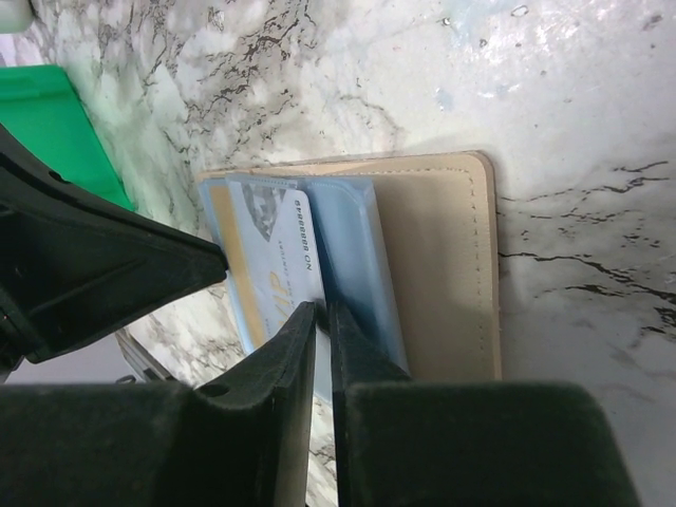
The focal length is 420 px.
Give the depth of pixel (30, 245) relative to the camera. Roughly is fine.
About 16 cm.
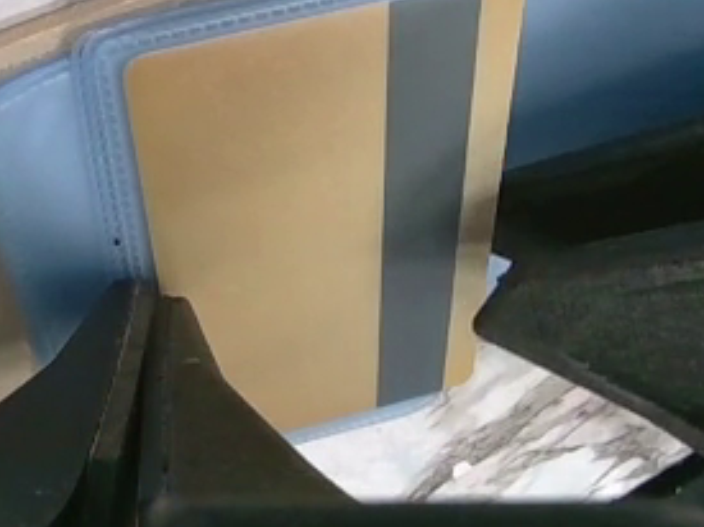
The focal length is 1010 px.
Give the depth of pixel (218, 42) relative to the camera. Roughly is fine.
About 12 cm.
